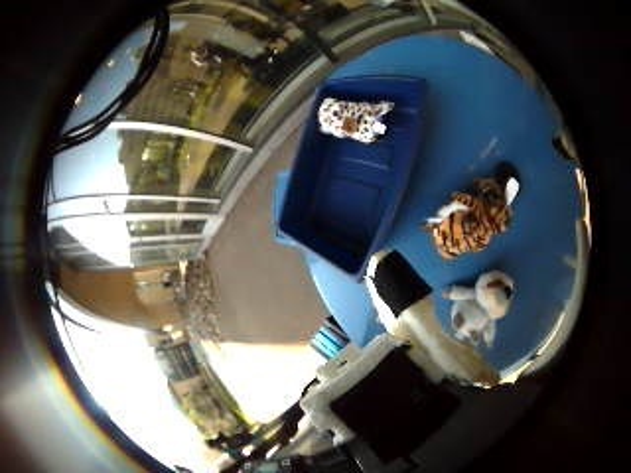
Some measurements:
So how far away from us is the point at (328, 324) in this picture?
=> about 0.47 metres
Would you say the point at (442, 294) lies more than 0.11 metres from where the camera is? True or false?
=> true
I'd like to know the distance between the point at (312, 290) and the point at (442, 294).
=> about 1.31 metres
Given the point at (373, 178) and the point at (312, 290), return the one farther from the camera.
=> the point at (312, 290)
The point at (235, 223) and the point at (304, 304): which one is nearer to the camera?
=> the point at (304, 304)
Give me the range from the camera to the point at (237, 239).
=> about 2.33 metres
Compute the norm of the vector from the point at (304, 304) to the point at (237, 239).
=> about 1.58 metres
